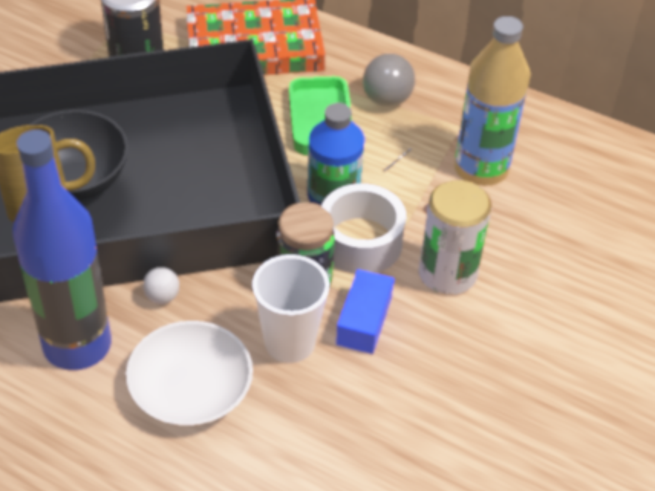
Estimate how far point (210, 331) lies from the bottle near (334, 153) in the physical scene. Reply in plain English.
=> Measured point to point, the bottle near (334, 153) and point (210, 331) are 0.25m apart.
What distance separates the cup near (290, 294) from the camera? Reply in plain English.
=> The camera sees the cup near (290, 294) at a depth of 1.29m.
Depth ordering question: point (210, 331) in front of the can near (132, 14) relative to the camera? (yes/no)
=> yes
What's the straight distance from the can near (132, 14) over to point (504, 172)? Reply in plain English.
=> A string stretched from the can near (132, 14) to point (504, 172) would measure 0.50m.
